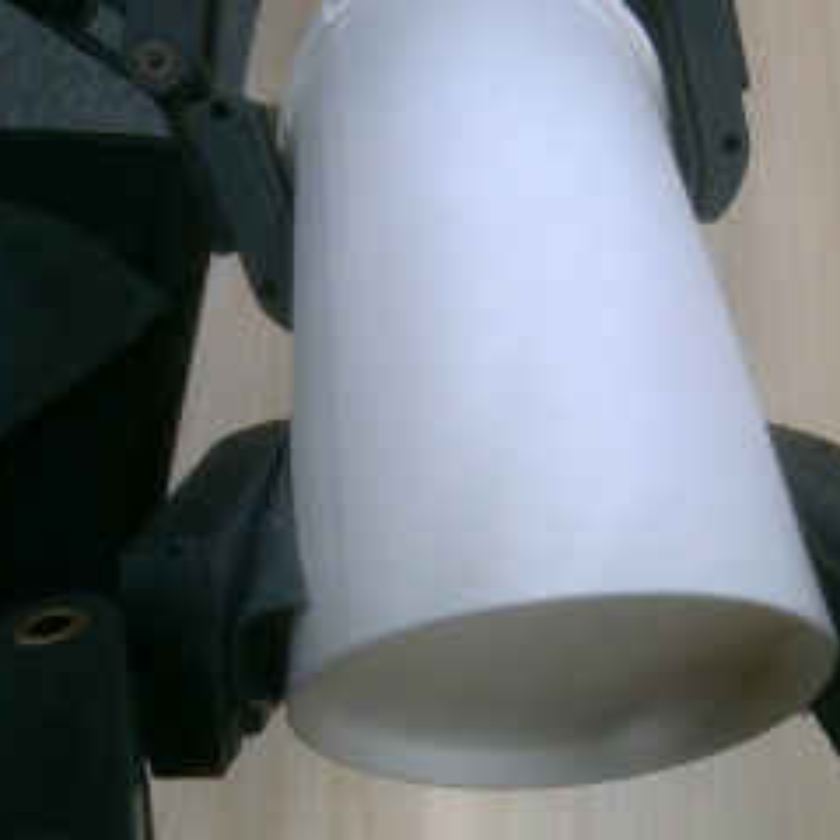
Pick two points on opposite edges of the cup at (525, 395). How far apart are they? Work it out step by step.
True size ≈ 5.0 cm
Edges: (295, 395), (754, 395)
Size in pixels = 754 − 295 = 459 px
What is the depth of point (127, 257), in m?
0.348
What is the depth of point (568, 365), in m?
0.073
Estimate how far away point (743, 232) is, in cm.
22.8
